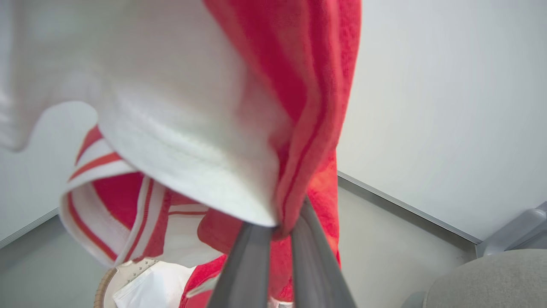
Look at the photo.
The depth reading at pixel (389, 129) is 53cm.
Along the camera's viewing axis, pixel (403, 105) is 49cm out.
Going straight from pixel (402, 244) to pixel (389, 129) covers 34cm.
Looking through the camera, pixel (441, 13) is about 37cm away.
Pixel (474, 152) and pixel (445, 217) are 21cm apart.
